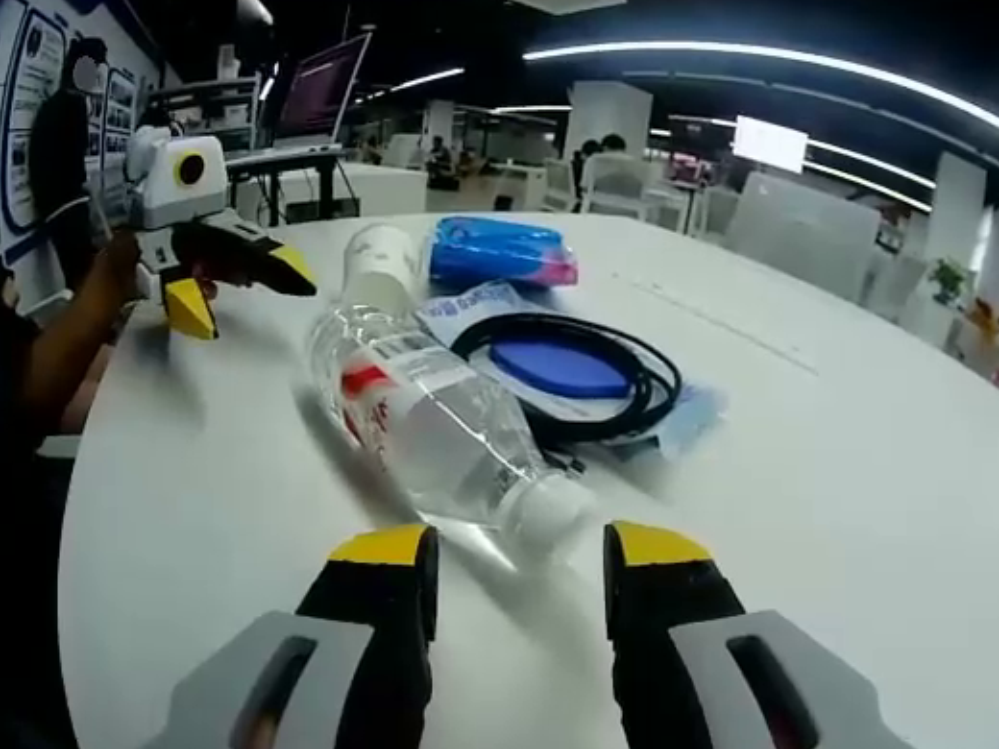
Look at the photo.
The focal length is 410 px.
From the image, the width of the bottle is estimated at 0.056 m.
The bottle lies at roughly 0.142 m from the camera.
